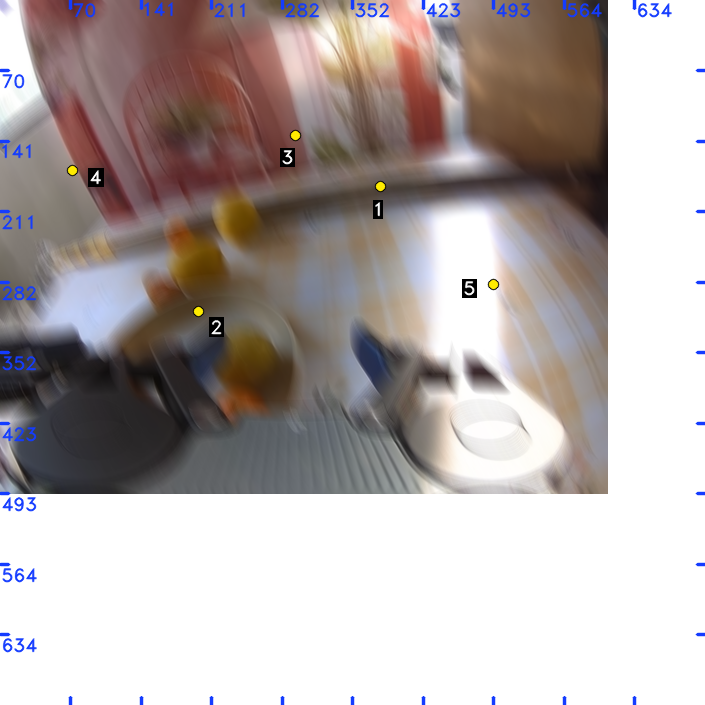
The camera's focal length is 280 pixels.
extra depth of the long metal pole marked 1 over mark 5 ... 13.7 cm
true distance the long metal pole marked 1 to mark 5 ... 19.2 cm
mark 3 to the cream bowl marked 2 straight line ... 60.3 cm
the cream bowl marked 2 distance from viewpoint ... 26.5 cm
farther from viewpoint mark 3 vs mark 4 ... mark 4
